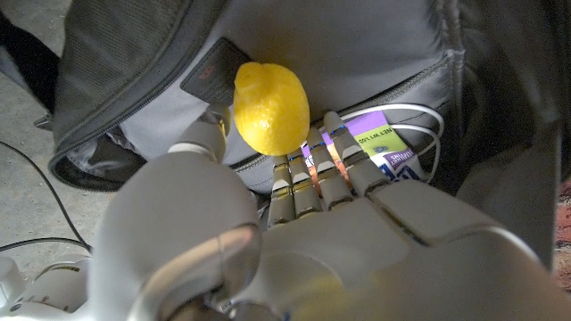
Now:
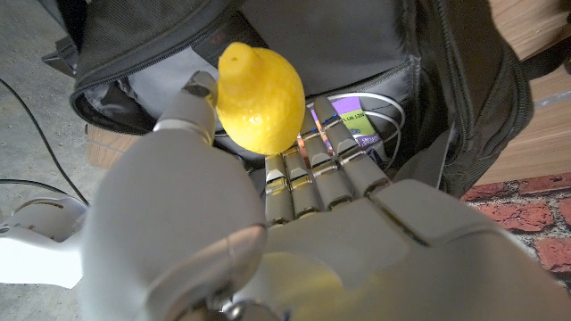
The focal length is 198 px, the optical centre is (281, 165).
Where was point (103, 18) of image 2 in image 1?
[71, 74]
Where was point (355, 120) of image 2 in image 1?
[381, 138]
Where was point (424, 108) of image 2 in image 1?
[470, 110]
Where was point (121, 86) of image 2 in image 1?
[114, 139]
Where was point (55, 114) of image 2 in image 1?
hidden
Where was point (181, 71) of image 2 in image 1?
[173, 114]
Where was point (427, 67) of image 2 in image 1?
[473, 60]
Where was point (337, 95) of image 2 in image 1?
[355, 112]
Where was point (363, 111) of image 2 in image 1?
[390, 125]
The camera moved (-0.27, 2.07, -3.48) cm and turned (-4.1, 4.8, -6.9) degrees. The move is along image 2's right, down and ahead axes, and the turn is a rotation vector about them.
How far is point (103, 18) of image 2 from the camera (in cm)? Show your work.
Match in image 1: (71, 74)
Lens distortion: small, but non-square pixels can throw off triangulation
Depth ~ 13.8 cm
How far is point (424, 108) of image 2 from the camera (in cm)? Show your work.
Match in image 1: (470, 110)
Lens distortion: small
Corrected for the turn = (470, 110) rotated by (4.1, -4.8, 6.9) degrees = (449, 120)
Shift in x = 449 - 424 = 25 px
Pixels from centre = 449 - 281 = 168 px
Depth = (focal length * move right - pixels from centre * move ahead) / shift = (198 * (-0.27) - 168 * (-3.48)) / 25 = (-53.46 - (-584.64)) / 25 = 531.18 / 25 = 21.2 cm
